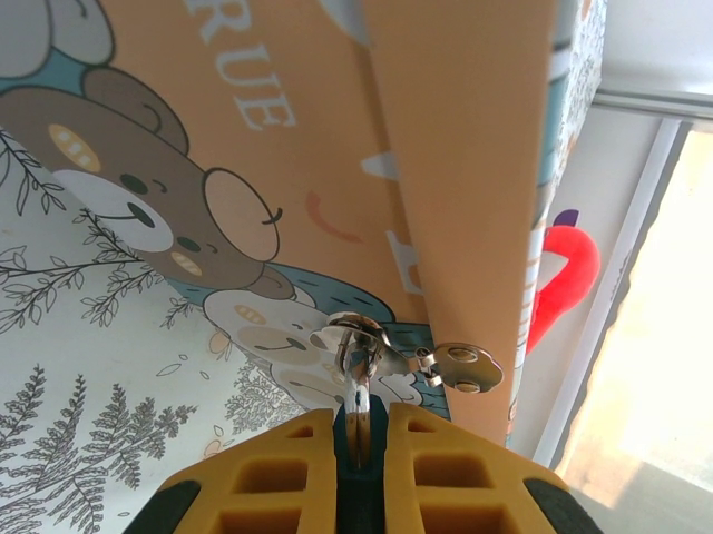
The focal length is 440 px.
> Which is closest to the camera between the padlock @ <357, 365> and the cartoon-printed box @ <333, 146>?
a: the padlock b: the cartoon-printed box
b
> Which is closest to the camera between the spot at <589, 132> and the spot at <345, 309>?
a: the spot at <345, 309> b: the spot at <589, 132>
a
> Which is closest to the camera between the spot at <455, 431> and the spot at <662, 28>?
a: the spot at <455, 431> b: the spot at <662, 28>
a
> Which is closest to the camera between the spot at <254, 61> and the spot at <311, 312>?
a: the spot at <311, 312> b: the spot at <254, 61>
b
